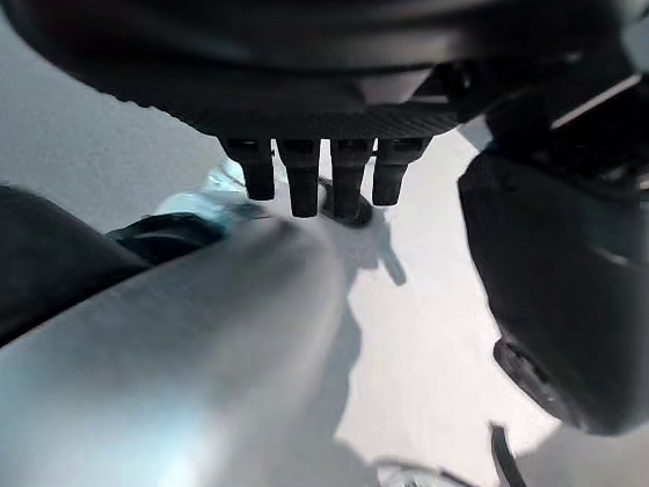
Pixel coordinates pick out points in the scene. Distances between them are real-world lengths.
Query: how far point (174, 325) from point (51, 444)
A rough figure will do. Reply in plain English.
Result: Point (174, 325) and point (51, 444) sit about 4 cm from each other.
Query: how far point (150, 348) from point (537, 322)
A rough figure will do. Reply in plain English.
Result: Point (150, 348) and point (537, 322) sit about 11 cm from each other.
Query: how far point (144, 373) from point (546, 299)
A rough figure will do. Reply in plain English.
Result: Point (144, 373) and point (546, 299) sit about 11 cm from each other.
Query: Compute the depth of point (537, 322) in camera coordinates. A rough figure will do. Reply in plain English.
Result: Seen from the camera, point (537, 322) lies at a depth of 8 cm.
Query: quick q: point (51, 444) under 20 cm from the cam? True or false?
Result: True.
